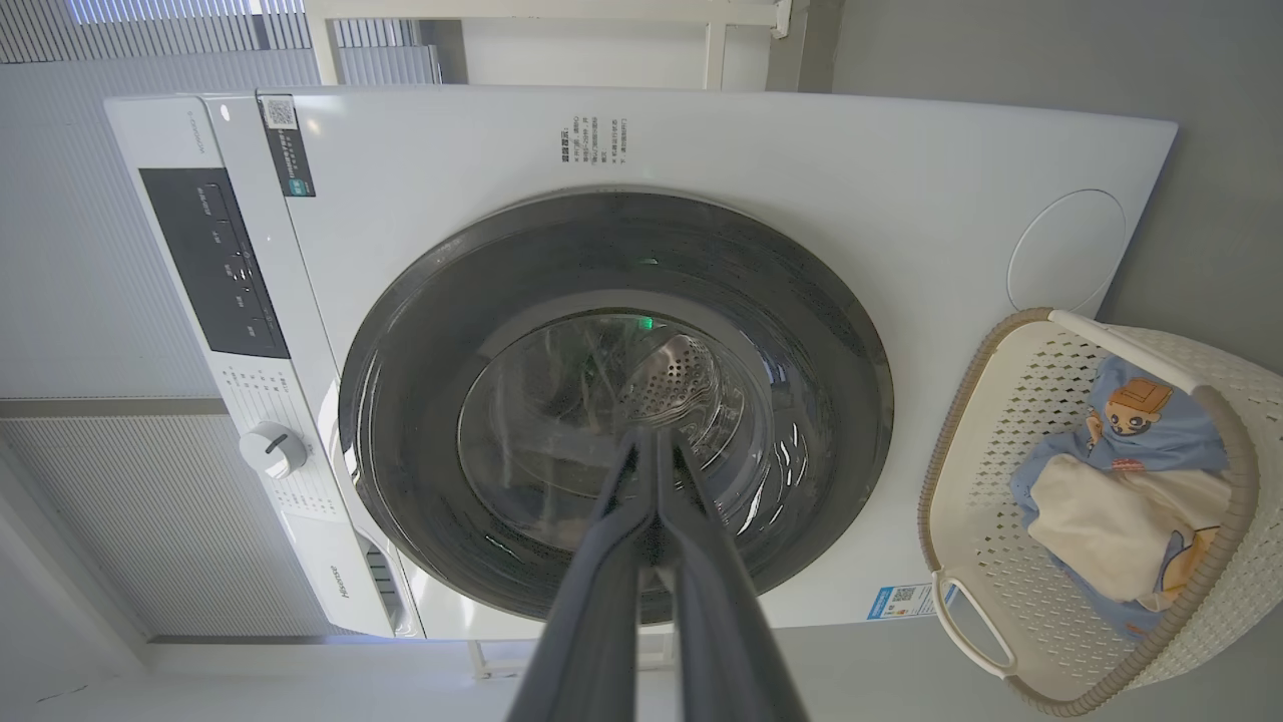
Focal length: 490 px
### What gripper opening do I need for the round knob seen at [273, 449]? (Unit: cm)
About 5.1 cm

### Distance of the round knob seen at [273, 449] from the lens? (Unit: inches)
About 16.9 in

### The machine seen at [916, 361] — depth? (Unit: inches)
About 17.2 in

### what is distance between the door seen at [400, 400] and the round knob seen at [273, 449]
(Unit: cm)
About 15.3 cm

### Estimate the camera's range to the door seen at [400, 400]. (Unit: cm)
About 38.5 cm

